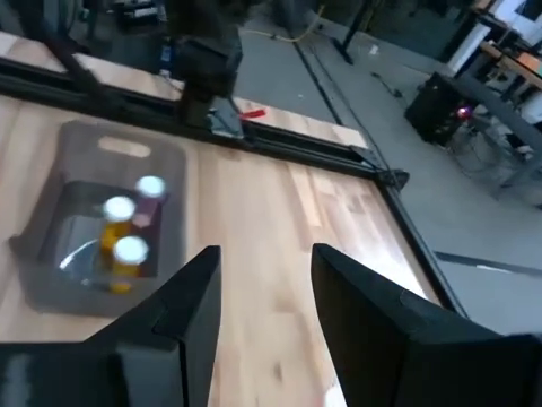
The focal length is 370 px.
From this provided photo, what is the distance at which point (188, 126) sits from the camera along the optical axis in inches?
22.90

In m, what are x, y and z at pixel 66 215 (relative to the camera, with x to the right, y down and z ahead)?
(-0.228, 0.013, 0.389)

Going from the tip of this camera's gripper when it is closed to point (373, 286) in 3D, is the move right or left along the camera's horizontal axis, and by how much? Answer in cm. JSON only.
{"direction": "right", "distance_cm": 2.0}

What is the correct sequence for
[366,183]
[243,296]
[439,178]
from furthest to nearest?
1. [439,178]
2. [366,183]
3. [243,296]

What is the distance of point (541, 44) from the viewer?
3.56m

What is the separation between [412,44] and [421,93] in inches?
63.55

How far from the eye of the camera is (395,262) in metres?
0.57

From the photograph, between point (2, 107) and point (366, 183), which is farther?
point (366, 183)

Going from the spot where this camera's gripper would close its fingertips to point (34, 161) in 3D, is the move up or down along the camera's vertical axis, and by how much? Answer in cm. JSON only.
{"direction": "up", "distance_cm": 7.0}

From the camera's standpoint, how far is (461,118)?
3429 mm

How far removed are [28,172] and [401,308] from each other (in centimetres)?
46.3

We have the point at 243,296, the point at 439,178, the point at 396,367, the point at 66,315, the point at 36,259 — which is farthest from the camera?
the point at 439,178

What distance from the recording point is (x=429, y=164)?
3171mm

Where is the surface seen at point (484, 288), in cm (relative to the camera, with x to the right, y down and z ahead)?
(120.4, 48.2, 216.9)

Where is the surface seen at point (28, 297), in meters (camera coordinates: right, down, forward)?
(-0.212, 0.083, 0.303)

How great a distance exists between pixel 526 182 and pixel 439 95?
1.04m

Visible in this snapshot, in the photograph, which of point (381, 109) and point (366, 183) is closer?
point (366, 183)

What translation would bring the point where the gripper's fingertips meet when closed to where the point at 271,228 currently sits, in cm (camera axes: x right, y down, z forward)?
(-0.1, 1.7, 40.4)

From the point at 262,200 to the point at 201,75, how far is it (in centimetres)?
20.2

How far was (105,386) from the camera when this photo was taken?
0.03m

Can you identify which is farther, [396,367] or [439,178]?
[439,178]

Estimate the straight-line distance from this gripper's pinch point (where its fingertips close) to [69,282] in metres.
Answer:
0.24

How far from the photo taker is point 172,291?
0.240ft

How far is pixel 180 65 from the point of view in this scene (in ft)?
1.70

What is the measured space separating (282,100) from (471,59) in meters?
2.11

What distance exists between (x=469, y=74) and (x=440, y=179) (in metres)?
1.35

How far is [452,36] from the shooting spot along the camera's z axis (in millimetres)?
4741
